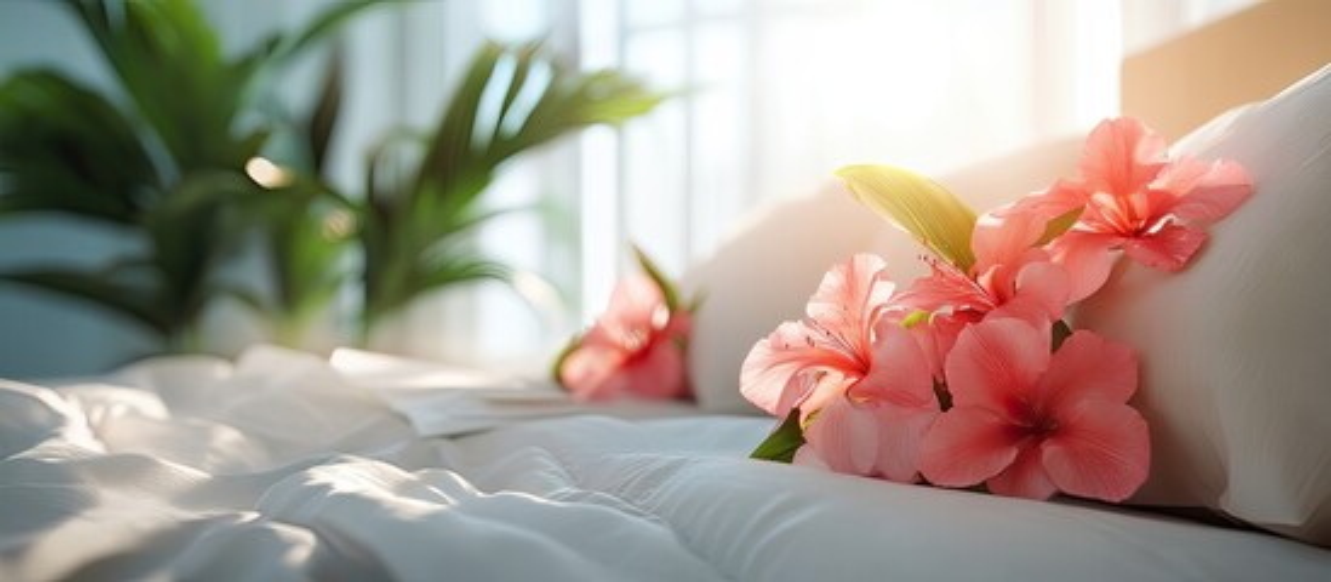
Measured from the camera, the farther of the white pillow near (820,243) and the flower petal near (786,367) is the white pillow.
The distance from the camera to the pink flower near (1135,204) is 1.08 m.
As the crow flies, the flower bouquet near (987,328) to the flower petal near (786,367) is 0.13 m.
